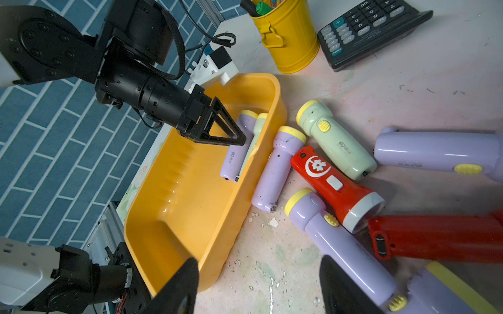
[request] Does dragging the calculator rightward take it away from the middle of the image?
[reply] yes
[request] Starting from the centre of the picture, which direction leads toward the calculator, left or right?
[reply] right
